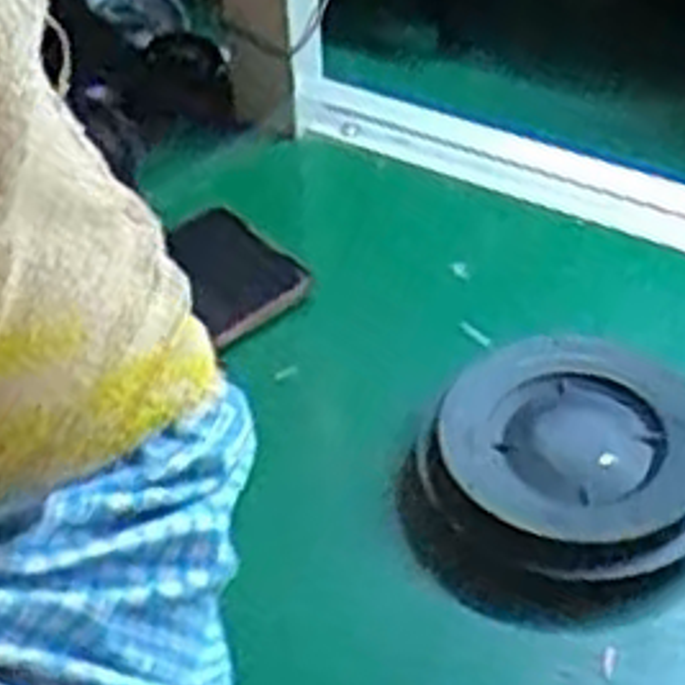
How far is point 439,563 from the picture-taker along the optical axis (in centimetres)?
57.6

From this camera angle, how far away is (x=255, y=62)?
763mm

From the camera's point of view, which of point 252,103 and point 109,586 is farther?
point 252,103

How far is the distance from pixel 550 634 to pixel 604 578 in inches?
1.14

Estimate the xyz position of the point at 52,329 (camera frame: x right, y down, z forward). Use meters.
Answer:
(-0.059, -0.003, 0.301)

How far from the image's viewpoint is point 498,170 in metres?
0.74

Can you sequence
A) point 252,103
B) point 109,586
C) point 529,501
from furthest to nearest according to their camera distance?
point 252,103 > point 529,501 > point 109,586

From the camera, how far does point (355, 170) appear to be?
0.76 m

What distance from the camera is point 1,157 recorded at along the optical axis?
0.891ft

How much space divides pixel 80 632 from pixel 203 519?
0.128 feet

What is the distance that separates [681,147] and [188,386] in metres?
0.49

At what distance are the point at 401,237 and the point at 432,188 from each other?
0.104 ft

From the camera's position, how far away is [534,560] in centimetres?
55.8

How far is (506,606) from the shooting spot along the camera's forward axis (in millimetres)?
563

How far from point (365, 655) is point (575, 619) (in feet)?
0.26

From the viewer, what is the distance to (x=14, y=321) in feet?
0.97

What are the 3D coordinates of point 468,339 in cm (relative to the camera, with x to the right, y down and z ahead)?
(5.6, -0.1, 66.6)

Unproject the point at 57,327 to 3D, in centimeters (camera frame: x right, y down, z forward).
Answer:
(-5.8, -0.3, 30.2)

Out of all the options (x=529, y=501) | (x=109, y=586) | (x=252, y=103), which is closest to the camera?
(x=109, y=586)

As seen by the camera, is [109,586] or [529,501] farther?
[529,501]

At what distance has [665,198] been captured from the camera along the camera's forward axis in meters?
0.72

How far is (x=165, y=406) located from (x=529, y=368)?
0.32 meters
